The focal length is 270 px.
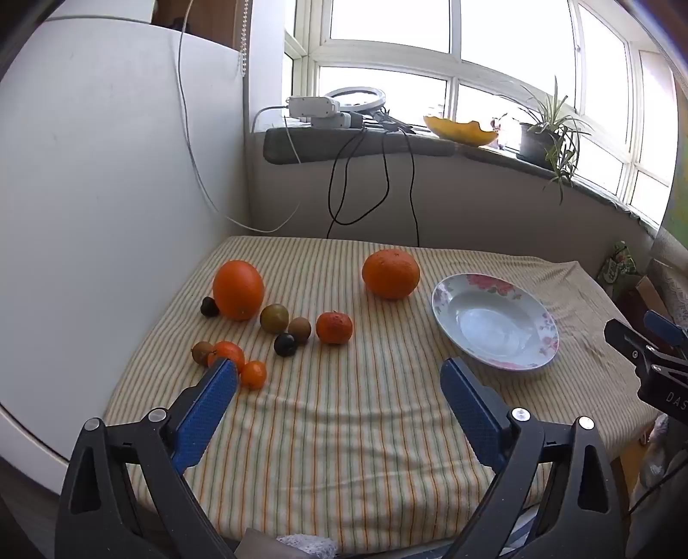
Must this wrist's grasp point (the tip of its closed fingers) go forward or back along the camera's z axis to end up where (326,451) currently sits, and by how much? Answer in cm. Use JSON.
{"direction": "forward", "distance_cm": 4.8}

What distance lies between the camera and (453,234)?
594mm

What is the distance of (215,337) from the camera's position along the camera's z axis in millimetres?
274

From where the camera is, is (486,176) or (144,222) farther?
(486,176)

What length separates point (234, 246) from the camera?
44.3 cm

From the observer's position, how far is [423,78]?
952 mm

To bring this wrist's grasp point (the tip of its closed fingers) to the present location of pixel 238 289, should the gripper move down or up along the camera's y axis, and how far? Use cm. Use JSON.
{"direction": "up", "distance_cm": 3.0}

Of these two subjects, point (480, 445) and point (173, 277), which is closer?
point (480, 445)

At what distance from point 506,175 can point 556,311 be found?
0.355 meters

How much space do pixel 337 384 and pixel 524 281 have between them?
1.253ft

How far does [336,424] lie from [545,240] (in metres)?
0.742

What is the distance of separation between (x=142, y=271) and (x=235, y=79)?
1.389 ft

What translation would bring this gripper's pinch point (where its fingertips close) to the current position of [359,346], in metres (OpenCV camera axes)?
(0.022, 0.031, 0.144)

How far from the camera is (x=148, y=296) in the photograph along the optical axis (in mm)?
275

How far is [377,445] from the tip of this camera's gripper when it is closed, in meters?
0.114

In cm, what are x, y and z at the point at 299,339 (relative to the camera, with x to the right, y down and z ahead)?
(-4.2, 5.8, 27.4)

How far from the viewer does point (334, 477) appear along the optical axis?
0.161 meters

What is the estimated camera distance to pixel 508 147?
1023 mm

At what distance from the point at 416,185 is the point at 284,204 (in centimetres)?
29.8

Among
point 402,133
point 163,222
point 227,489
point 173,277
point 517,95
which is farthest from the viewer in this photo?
point 517,95

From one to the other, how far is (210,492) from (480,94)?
1.617 m

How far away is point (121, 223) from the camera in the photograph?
212mm

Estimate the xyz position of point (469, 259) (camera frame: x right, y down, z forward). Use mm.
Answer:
(241, -48, 442)

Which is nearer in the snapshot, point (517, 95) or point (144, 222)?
point (144, 222)

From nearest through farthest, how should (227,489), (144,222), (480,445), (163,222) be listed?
(480,445) < (227,489) < (144,222) < (163,222)

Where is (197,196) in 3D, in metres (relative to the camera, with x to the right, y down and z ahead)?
(-0.230, -0.144, 0.369)

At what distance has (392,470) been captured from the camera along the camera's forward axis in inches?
6.49
